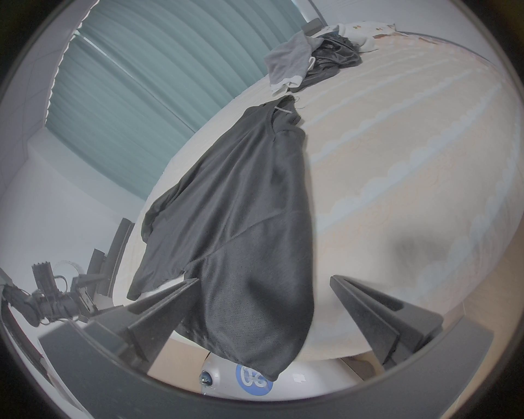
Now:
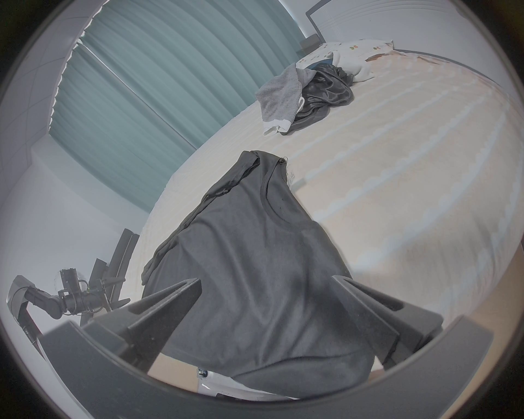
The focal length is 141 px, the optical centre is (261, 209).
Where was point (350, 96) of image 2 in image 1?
[358, 59]
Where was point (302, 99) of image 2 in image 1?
[312, 58]
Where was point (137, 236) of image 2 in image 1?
[134, 224]
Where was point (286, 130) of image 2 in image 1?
[297, 85]
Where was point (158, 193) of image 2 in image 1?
[156, 181]
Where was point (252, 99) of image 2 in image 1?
[253, 80]
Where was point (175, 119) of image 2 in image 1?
[174, 102]
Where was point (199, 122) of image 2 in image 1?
[199, 105]
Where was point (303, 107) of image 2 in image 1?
[313, 66]
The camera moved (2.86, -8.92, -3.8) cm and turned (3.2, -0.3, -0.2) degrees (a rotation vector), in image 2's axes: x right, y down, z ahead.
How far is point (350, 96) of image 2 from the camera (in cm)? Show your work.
In image 1: (358, 59)
Lens distortion: too large to triangulate
Estimated depth ≈ 26.1 cm
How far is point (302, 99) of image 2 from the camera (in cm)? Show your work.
In image 1: (312, 58)
Lens distortion: too large to triangulate
Estimated depth ≈ 29.4 cm
